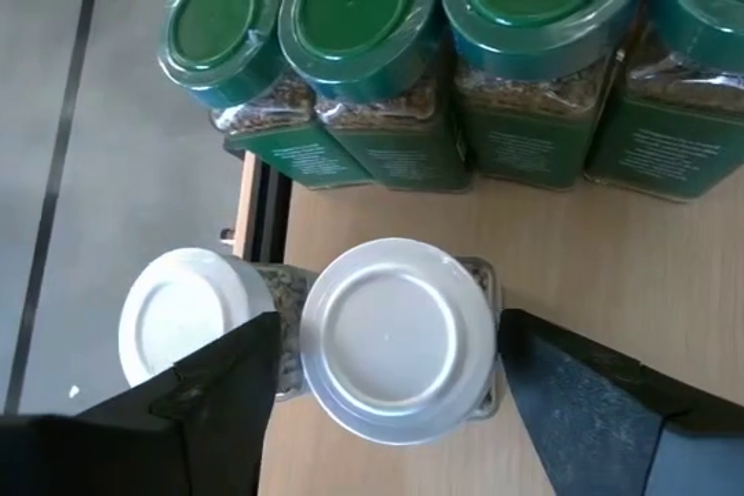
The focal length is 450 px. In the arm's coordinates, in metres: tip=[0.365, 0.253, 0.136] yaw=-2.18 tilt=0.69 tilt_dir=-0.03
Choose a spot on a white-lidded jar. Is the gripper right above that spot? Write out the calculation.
White-lidded jar: at (394, 338)
Spot straight below the gripper: (393, 330)
Error right in the picture ≈ 0.005 m
Error up in the picture ≈ -0.002 m
Picture right, in the arm's axes = (cos(yaw), sin(yaw)) = (cos(-2.18), sin(-2.18)) = (-0.572, -0.820)
Picture up, in the arm's axes = (-sin(yaw), cos(yaw)) = (0.820, -0.572)
Move = error right * picture right + error up * picture up = 0.005 * (-0.572, -0.820) + (-0.002) * (0.820, -0.572) = (-0.004, -0.003) m
Target = tip + move = (0.365, 0.253) + (-0.004, -0.003) = (0.361, 0.250) m
Distance to move = sqrt((-0.004)^2 + (-0.003)^2) = 0.005 m
Lined up (within 0.02 m)? 0.005 < 0.02, so yes
